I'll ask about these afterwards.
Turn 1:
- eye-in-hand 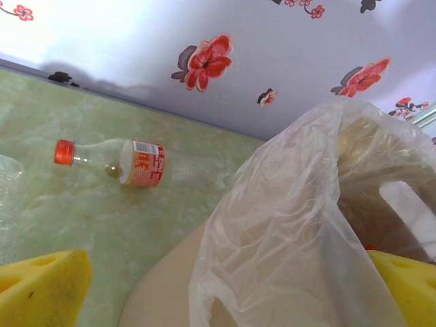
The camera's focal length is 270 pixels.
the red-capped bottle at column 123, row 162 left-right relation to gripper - Left.
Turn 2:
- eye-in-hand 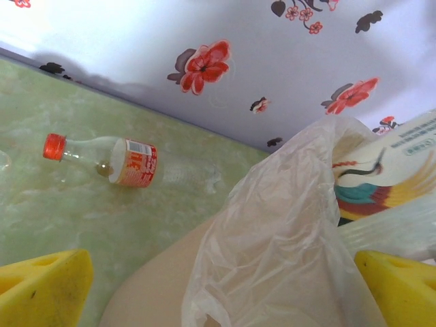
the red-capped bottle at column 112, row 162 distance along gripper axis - 9.3 inches.
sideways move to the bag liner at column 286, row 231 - 0.8 inches right.
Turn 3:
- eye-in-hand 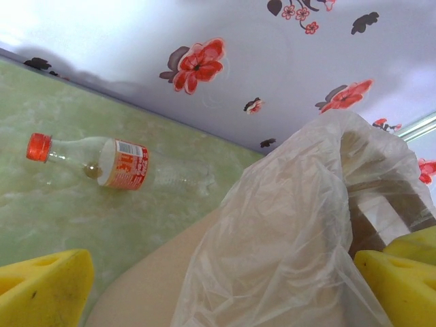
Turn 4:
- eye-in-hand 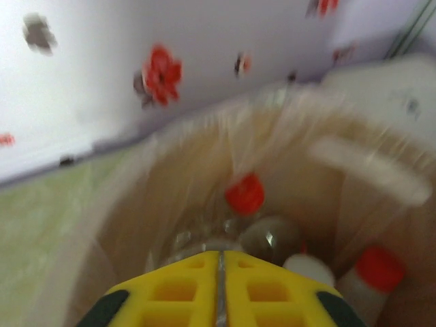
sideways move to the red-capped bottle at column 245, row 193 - 0.7 inches right.
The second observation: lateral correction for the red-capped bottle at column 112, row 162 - Left.
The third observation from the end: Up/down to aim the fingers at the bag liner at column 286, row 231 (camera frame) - Up.
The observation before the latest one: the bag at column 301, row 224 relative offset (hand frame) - 1.0 inches right, 0.5 inches up, 0.1 inches back.
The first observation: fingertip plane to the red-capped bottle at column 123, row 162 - 9.4 inches.
